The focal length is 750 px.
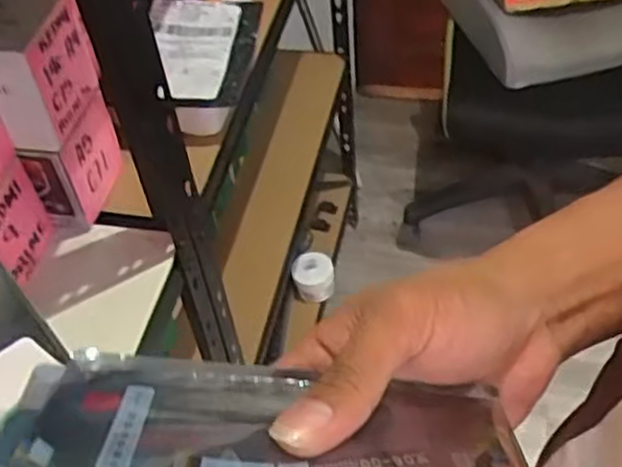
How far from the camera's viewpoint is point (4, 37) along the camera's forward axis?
0.59 metres

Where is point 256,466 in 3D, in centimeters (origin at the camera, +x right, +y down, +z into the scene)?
(-1.8, 7.6, 24.0)

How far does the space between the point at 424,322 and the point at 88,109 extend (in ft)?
1.68

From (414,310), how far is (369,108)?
1.83 metres

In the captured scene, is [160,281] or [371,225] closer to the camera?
[160,281]

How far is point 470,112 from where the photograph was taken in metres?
1.29

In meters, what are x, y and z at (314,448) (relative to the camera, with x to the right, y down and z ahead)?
(0.001, 0.072, 0.247)

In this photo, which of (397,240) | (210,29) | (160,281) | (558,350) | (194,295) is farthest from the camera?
(397,240)

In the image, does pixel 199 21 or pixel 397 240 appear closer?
pixel 199 21

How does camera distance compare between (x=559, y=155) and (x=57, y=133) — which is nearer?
(x=57, y=133)

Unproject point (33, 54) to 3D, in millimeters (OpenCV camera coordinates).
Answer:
(-218, -140, 598)

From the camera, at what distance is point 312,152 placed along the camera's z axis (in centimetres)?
149.5

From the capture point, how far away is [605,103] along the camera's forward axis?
4.491 ft

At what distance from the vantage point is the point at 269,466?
0.790 feet

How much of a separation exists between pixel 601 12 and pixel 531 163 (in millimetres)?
323

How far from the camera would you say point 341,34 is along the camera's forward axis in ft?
4.97

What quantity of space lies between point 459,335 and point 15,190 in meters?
0.50

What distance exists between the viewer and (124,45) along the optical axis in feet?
1.91

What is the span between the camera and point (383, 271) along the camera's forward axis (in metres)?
1.73

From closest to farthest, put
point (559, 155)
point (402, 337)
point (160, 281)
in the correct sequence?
point (402, 337) < point (160, 281) < point (559, 155)

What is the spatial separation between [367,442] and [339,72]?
1276 millimetres

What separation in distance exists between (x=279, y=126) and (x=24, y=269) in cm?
79.9

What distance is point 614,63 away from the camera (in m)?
1.38
